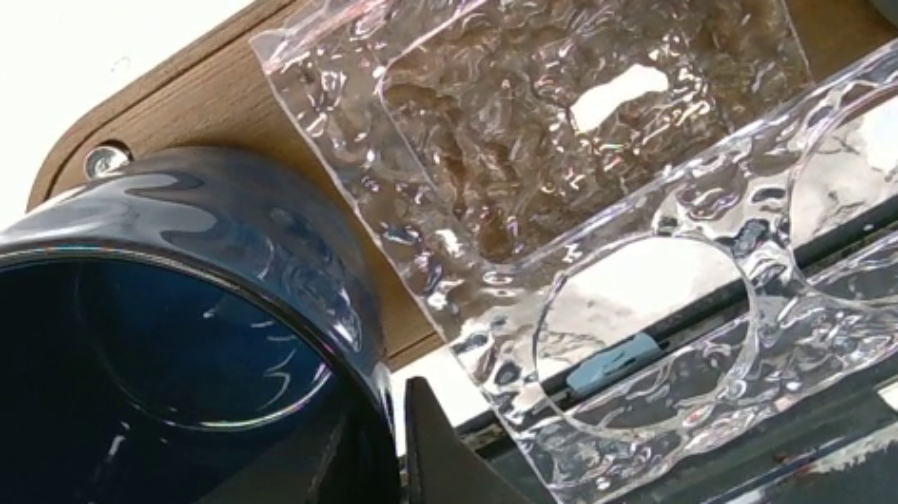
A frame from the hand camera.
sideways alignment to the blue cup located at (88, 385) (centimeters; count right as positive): -7
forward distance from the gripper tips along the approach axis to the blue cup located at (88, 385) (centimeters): 2
